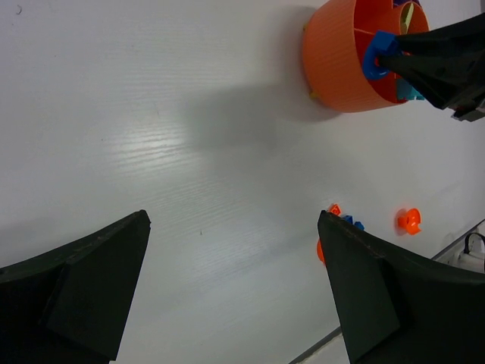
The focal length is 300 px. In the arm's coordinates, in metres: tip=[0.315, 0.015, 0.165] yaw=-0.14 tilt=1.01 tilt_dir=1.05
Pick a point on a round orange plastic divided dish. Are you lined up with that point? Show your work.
Round orange plastic divided dish: pixel (341, 29)
Where the gripper would land if it went straight down: (153, 206)
Error right in the image ≈ 0.171 m
Error up in the image ≈ 0.181 m
Image right, in the arm's axes = (cos(yaw), sin(yaw)) = (cos(-0.14), sin(-0.14)) = (0.990, -0.140)
Image up, in the arm's axes = (-sin(yaw), cos(yaw)) = (0.140, 0.990)
Move = error right × image right + error up × image up = 0.171 × (0.990, -0.140) + 0.181 × (0.140, 0.990) = (0.195, 0.155) m
Target = tip + move = (0.315, 0.015) + (0.195, 0.155) = (0.510, 0.170) m
Length of the move = √(0.195² + 0.155²) = 0.249 m
Lined up (within 0.02 m)? 0.249 ≥ 0.02, so no
